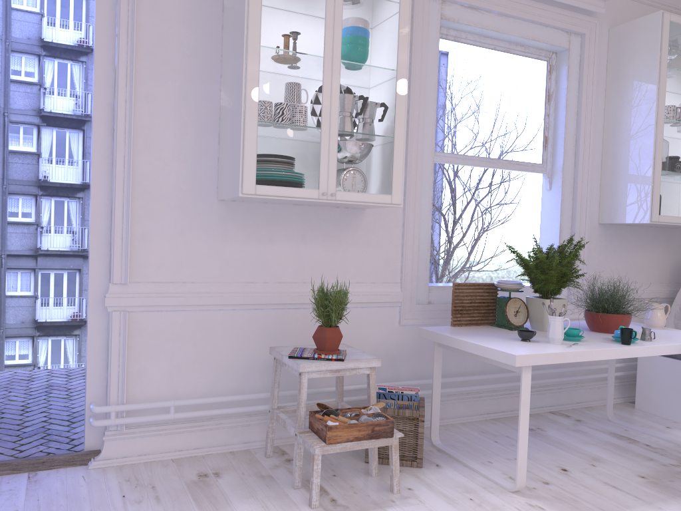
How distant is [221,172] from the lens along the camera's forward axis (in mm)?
2837

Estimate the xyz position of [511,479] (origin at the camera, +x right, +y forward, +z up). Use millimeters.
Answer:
(781, 2699, -1024)

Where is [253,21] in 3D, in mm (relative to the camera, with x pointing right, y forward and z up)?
(-374, 2523, 1000)

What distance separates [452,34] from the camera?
142 inches

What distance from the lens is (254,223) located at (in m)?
2.98

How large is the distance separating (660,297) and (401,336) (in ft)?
7.17

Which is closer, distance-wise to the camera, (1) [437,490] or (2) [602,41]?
(1) [437,490]

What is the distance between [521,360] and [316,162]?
1238mm

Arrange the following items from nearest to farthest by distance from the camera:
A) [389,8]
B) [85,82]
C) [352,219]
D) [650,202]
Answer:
[389,8]
[352,219]
[650,202]
[85,82]

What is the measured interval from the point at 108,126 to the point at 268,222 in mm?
870

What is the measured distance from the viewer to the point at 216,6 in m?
2.85

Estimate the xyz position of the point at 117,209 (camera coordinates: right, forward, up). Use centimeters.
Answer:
(-101, 268, 21)

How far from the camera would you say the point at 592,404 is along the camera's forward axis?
13.0 feet

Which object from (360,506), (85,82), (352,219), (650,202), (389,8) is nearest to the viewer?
(360,506)

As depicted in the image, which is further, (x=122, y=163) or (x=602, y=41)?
(x=602, y=41)

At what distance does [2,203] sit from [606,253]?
16.8ft

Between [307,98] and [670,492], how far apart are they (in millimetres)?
2388

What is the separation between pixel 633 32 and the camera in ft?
12.5

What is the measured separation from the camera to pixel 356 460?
286 centimetres

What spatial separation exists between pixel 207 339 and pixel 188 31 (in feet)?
4.84

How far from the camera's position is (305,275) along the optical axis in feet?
10.2

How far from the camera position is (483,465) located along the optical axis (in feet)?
9.36

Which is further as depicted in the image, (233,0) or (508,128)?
(508,128)
